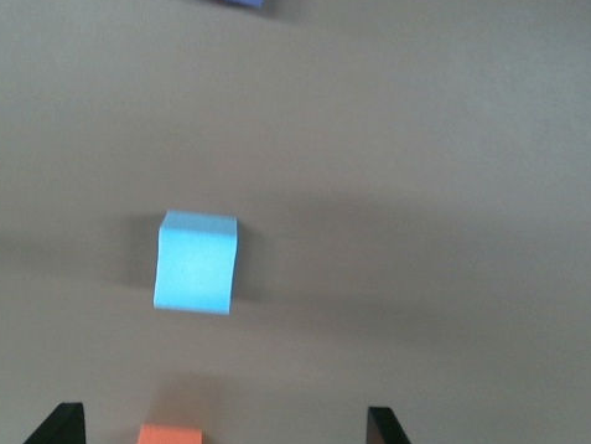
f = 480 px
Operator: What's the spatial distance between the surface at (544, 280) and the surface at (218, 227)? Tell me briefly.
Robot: Roughly 315 mm.
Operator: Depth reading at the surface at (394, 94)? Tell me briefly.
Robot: The surface at (394, 94) sits about 406 mm away.
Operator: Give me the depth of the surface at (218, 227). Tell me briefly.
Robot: About 381 mm from the camera.
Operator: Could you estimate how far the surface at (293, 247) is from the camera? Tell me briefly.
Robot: I'd estimate 427 mm.
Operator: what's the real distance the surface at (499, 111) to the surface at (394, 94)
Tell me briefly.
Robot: Roughly 93 mm.
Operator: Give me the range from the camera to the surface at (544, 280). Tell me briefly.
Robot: Around 469 mm.
